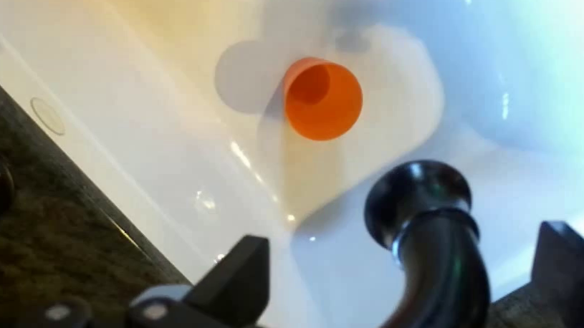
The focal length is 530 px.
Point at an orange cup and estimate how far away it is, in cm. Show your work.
Pixel: (322, 91)
Endpoints: (320, 58), (326, 139)
Size in the image = sqrt((326 - 320)^2 + (139 - 58)^2) = 81 px
Real size: about 7.8 cm
Distance from the camera = focal length * real size / size in the image = 530 * 7.8 / 81 = 51.0 cm
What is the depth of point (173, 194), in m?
0.471
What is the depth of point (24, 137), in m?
0.328
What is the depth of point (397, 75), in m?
0.573
